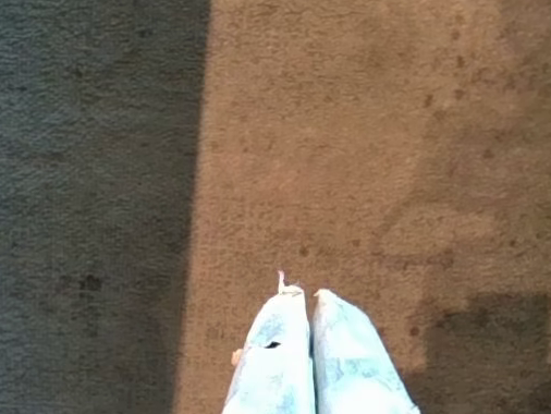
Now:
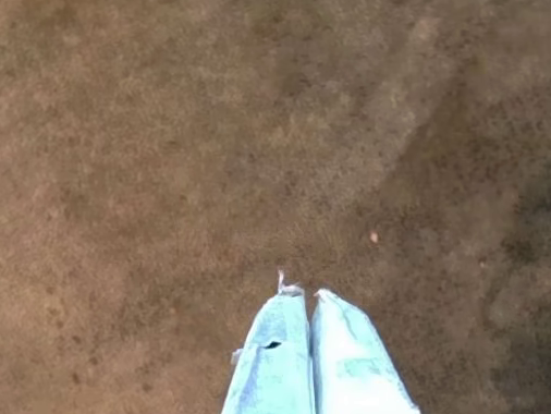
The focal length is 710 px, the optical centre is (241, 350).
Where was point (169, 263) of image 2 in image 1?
[296, 195]
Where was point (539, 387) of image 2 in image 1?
out of view
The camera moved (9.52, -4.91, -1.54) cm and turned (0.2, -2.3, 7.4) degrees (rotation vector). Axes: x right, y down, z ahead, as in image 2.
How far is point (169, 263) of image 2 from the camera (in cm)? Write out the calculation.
Match in image 1: (296, 195)
Lens distortion: small
With the camera's turn undone = (296, 195) rotated by (-0.2, 2.3, -7.4) degrees = (304, 189)
Disparity in x = 304 - 169 = 135 px
Pixels from centre = 304 - 241 = 63 px
Depth = (focal length * move right - pixels from centre * move ahead) / disparity = (710 * 9.52 - 63 * (-1.54)) / 135 = (6759.2 - (-97.02)) / 135 = 6856.22 / 135 = 50.8 cm
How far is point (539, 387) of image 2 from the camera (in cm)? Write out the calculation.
Match in image 1: out of view, so can't triangulate
Depth ~ 52.3 cm
